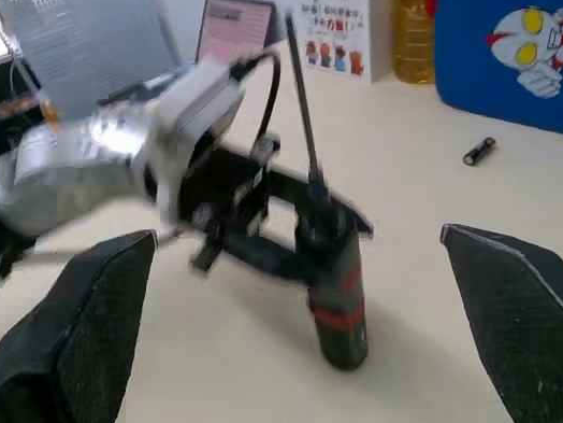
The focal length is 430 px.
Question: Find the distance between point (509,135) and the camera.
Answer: 50.7 cm.

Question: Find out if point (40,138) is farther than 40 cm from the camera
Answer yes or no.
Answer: No.

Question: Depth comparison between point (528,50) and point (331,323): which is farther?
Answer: Point (528,50).

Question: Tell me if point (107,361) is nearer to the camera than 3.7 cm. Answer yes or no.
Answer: No.

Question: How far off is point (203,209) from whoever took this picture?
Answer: 24.1 cm.

